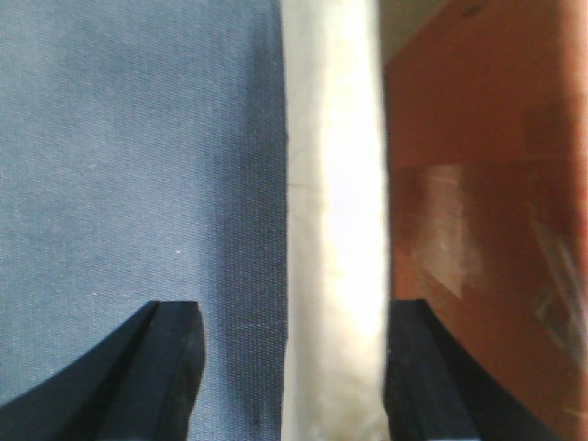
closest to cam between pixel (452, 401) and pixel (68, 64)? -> pixel (452, 401)
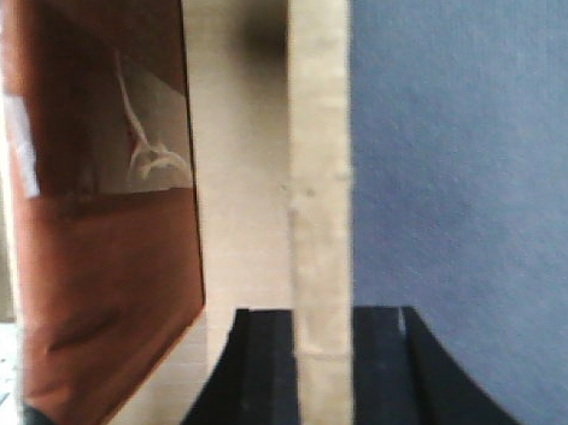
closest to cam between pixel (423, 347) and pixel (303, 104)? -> pixel (303, 104)
